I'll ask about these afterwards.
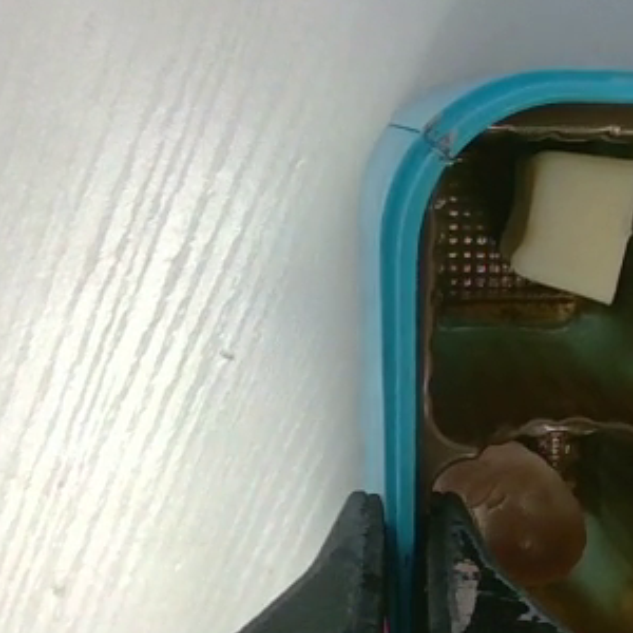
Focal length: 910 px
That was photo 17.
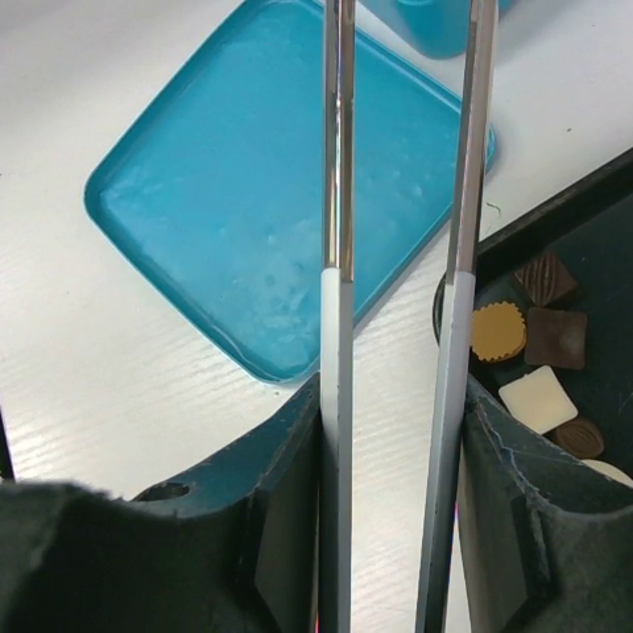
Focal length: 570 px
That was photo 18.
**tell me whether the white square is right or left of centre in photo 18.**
Right.

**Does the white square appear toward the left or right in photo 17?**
Right.

